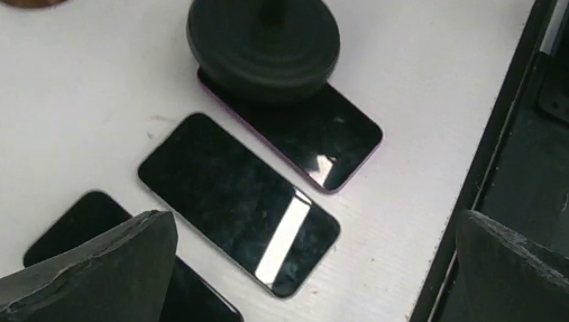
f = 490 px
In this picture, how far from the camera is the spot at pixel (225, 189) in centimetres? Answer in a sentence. Looking through the camera, the spot at pixel (225, 189) is about 36.2 cm away.
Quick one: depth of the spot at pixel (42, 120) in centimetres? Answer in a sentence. The distance from the camera to the spot at pixel (42, 120) is 37.9 cm.
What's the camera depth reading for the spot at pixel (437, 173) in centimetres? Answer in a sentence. In this image, the depth of the spot at pixel (437, 173) is roughly 38.1 cm.
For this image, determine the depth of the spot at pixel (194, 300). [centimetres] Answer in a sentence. The camera is separated from the spot at pixel (194, 300) by 33.9 cm.
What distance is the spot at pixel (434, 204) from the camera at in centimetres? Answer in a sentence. Relative to the camera, the spot at pixel (434, 204) sits at a depth of 37.3 cm.
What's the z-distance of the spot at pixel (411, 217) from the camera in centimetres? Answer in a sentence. Measured from the camera, the spot at pixel (411, 217) is 36.8 cm away.
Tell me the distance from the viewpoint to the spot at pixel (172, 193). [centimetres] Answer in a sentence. The depth of the spot at pixel (172, 193) is 35.8 cm.
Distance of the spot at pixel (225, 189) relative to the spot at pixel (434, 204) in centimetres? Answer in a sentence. The estimated distance from the spot at pixel (225, 189) to the spot at pixel (434, 204) is 16.1 cm.
